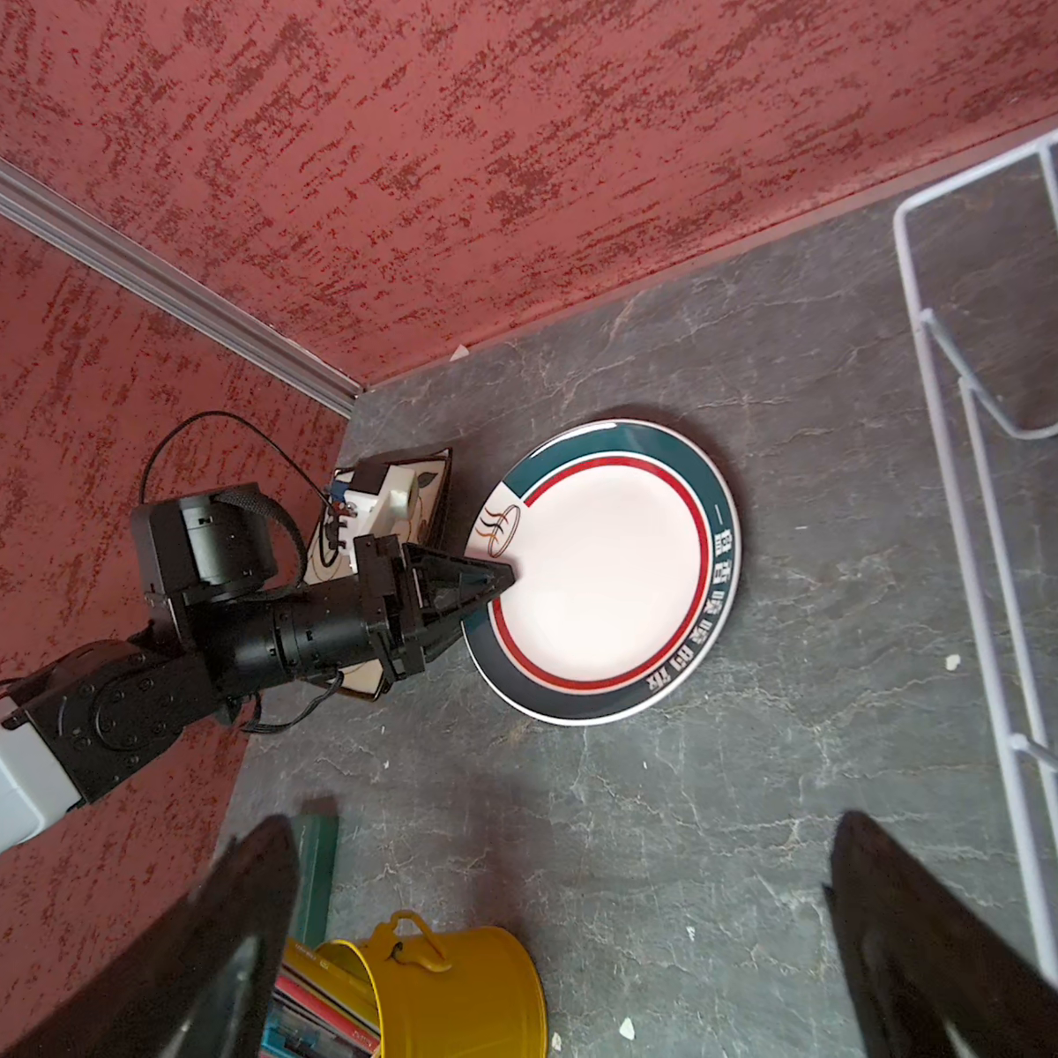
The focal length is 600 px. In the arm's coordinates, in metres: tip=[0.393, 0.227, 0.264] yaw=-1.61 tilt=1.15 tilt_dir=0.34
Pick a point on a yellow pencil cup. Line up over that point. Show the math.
Yellow pencil cup: pixel (455, 986)
Where the gripper would land: (911, 877)
Gap right in the image ~ -0.211 m
Gap up in the image ~ -0.042 m
Image right, in the arm's axes = (cos(yaw), sin(yaw)) = (cos(-1.61), sin(-1.61)) = (-0.039, -0.999)
Image up, in the arm's axes = (-sin(yaw), cos(yaw)) = (0.999, -0.039)
Move = gap right * image right + gap up * image up = -0.211 * (-0.039, -0.999) + (-0.042) * (0.999, -0.039) = (-0.034, 0.212) m
New position = tip + move = (0.393, 0.227) + (-0.034, 0.212) = (0.359, 0.439) m
Length of the move = sqrt((-0.034)**2 + 0.212**2) = 0.215 m
Lined up to begin with (within 0.02 m)? 0.215 >= 0.02, so no
